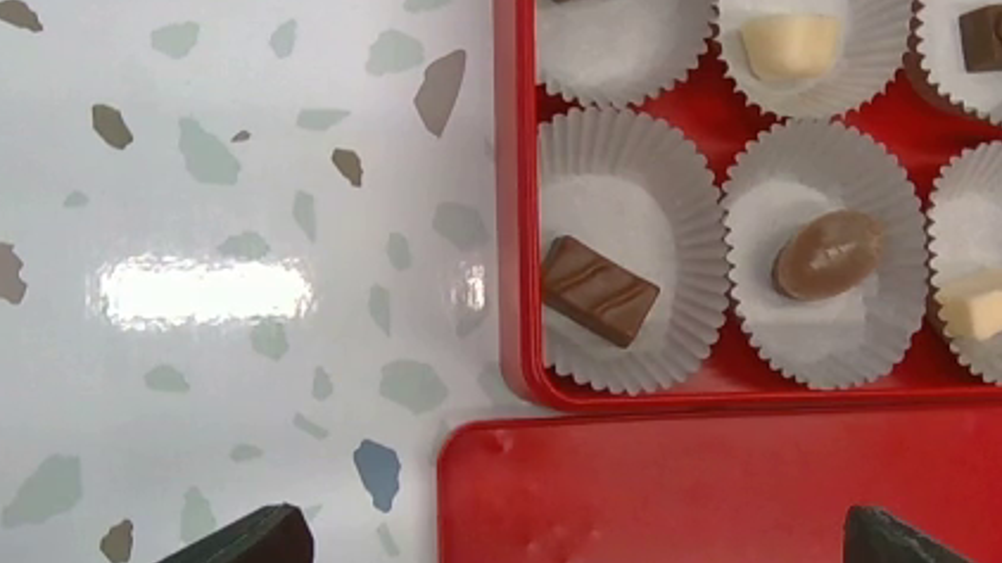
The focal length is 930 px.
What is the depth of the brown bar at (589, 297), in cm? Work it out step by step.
Actual size: about 2.0 cm
Edges: (576, 321), (611, 261)
Apparent size = sqrt((611 - 576)^2 + (321 - 261)^2) = 69 px
Distance = focal length * actual size / apparent size = 930 * 2.0 / 69 = 27.0 cm
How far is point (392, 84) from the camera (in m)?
0.278
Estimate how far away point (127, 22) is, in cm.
26.1
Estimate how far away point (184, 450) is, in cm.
26.4
